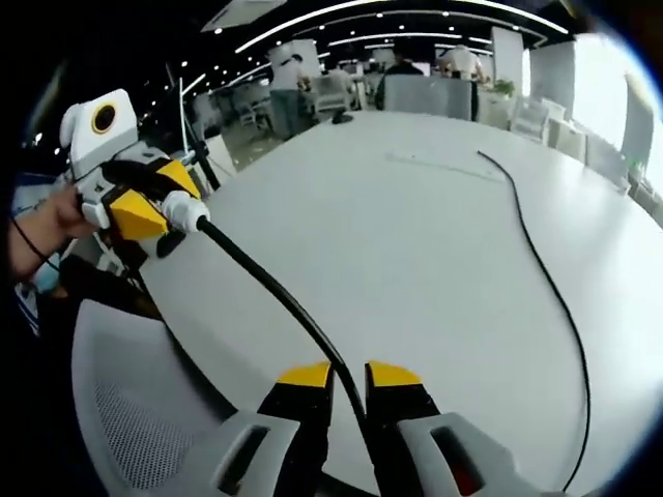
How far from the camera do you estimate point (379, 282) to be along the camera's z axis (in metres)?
0.27

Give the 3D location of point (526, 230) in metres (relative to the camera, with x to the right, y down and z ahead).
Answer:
(0.317, -0.046, 0.274)

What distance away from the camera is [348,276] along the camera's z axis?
281mm

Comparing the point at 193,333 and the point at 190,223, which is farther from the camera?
the point at 193,333

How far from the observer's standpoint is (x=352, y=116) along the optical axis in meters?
0.84

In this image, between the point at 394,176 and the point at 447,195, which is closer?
the point at 447,195

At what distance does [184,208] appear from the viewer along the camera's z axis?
9.7 centimetres

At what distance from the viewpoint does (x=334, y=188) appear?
43.5 cm

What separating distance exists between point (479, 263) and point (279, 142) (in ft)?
12.17

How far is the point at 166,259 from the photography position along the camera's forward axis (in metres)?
0.39

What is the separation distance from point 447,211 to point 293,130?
11.541 ft

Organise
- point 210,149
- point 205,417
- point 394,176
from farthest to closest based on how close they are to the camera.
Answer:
point 210,149 > point 394,176 > point 205,417

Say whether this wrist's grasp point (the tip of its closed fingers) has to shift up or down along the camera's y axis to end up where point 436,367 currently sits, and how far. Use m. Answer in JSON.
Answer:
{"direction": "down", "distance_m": 0.049}

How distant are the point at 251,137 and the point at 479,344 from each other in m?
4.90

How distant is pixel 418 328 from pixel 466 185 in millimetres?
329

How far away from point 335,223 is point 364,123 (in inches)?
25.78

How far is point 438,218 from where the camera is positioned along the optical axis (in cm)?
32.7

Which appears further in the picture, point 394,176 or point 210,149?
point 210,149

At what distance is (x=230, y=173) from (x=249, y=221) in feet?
5.88

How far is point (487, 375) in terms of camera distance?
164mm

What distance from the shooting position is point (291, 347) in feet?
0.74

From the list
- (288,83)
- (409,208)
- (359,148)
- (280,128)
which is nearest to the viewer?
(409,208)

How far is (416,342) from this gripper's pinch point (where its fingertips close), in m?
0.12

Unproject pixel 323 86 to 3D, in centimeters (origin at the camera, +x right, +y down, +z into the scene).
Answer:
(-23.0, -221.0, 219.3)

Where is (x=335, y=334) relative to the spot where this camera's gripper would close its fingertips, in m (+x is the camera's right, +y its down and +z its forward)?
(-0.011, 0.024, 0.105)

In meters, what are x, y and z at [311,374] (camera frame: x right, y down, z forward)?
(-0.013, 0.051, 0.086)

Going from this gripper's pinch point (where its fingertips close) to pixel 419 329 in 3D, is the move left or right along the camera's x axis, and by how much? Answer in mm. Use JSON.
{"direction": "right", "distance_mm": 80}
